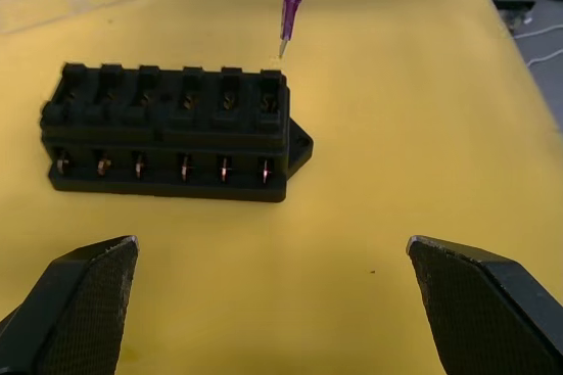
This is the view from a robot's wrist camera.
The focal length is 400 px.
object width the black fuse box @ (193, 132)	48 mm
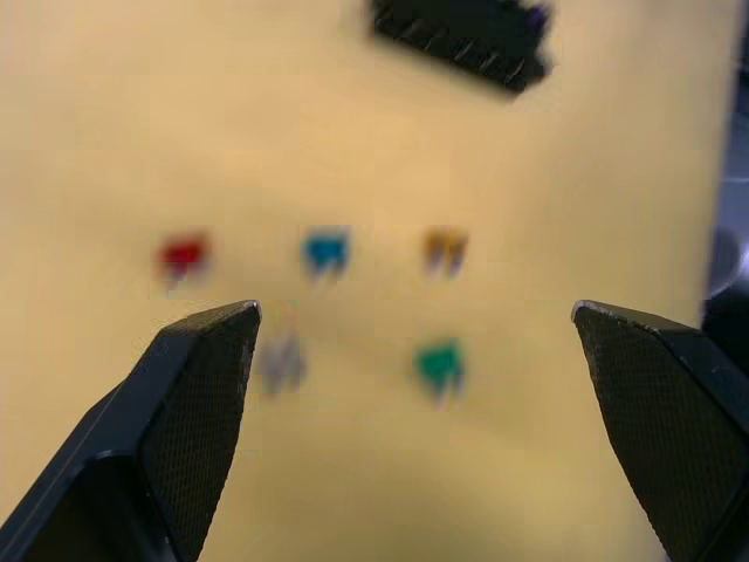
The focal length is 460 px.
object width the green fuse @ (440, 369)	17 mm
